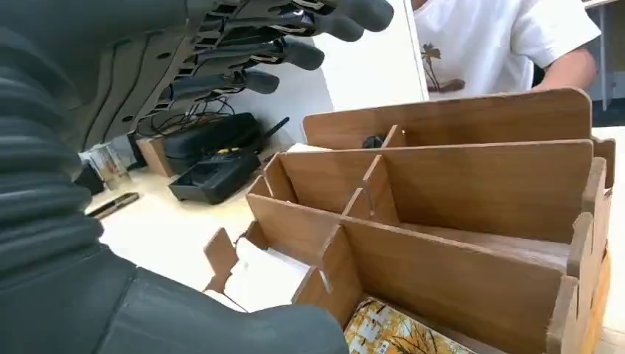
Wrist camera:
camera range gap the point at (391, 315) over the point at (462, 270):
33 mm
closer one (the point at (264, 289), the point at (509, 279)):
the point at (509, 279)
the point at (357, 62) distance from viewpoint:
408 mm
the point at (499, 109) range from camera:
161 mm
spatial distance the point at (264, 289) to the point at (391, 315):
89 mm
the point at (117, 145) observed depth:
1105 mm
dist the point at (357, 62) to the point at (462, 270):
335 mm
